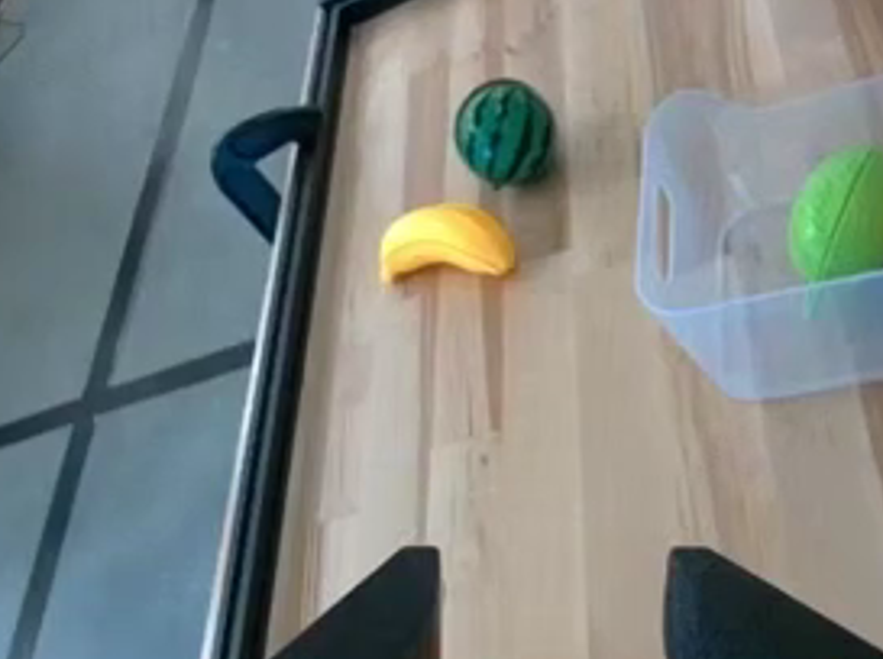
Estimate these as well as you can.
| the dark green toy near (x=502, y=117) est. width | 57 mm |
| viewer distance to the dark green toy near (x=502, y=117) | 609 mm |
